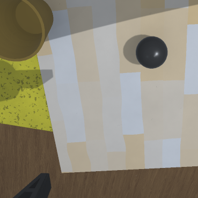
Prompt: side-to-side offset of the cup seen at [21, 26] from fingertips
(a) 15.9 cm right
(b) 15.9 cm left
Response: b

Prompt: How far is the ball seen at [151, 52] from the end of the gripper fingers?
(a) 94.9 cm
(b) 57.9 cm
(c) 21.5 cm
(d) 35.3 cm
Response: c

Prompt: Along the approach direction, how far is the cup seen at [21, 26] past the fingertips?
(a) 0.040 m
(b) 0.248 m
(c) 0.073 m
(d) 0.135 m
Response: b

